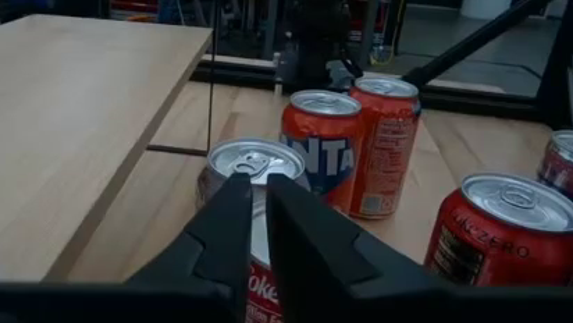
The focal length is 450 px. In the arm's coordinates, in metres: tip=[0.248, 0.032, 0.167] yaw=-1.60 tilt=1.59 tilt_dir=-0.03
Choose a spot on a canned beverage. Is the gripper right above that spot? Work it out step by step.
Canned beverage: pixel (505, 240)
Going straight down, the gripper lands at: (251, 290)
Offset right in the image ~ 0.130 m
Offset up in the image ~ 0.085 m
Image right, in the arm's axes = (cos(yaw), sin(yaw)) = (cos(-1.60), sin(-1.60)) = (-0.029, -1.000)
Image up, in the arm's axes = (-sin(yaw), cos(yaw)) = (1.000, -0.029)
Move = offset right * image right + offset up * image up = 0.130 * (-0.029, -1.000) + 0.085 * (1.000, -0.029) = (0.081, -0.132) m
New position = tip + move = (0.248, 0.032) + (0.081, -0.132) = (0.329, -0.100) m
Length of the move = sqrt(0.081**2 + (-0.132)**2) = 0.155 m
Lined up (within 0.02 m)? 0.155 >= 0.02, so no
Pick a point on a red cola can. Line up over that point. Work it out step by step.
Red cola can: pixel (320, 116)
Going straight down, the gripper lands at: (251, 290)
Offset right in the image ~ 0.066 m
Offset up in the image ~ 0.215 m
Image right, in the arm's axes = (cos(yaw), sin(yaw)) = (cos(-1.60), sin(-1.60)) = (-0.029, -1.000)
Image up, in the arm's axes = (-sin(yaw), cos(yaw)) = (1.000, -0.029)
Move = offset right * image right + offset up * image up = 0.066 * (-0.029, -1.000) + 0.215 * (1.000, -0.029) = (0.213, -0.072) m
New position = tip + move = (0.248, 0.032) + (0.213, -0.072) = (0.461, -0.040) m
Length of the move = sqrt(0.213**2 + (-0.072)**2) = 0.225 m
Lined up before the move (within 0.02 m)? 0.225 >= 0.02, so no
